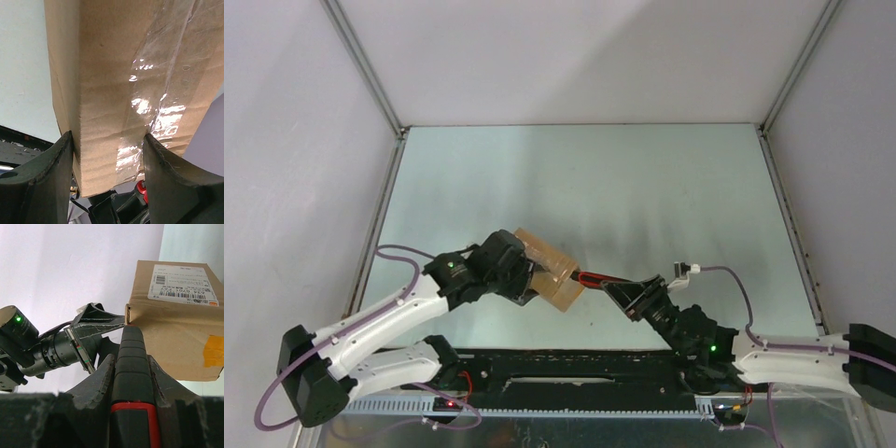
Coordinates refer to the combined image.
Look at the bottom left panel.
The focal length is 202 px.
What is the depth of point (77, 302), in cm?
77.2
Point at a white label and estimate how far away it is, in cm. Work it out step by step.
Pixel: (181, 284)
Edge pixels: (151, 281), (212, 287)
Apparent size = sqrt((212 - 151)^2 + (287 - 281)^2) = 61 px
True size ≈ 7.6 cm
Depth = focal length * true size / apparent size = 202 * 7.6 / 61 = 25.2 cm
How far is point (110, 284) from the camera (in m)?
0.794
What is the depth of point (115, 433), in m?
0.074
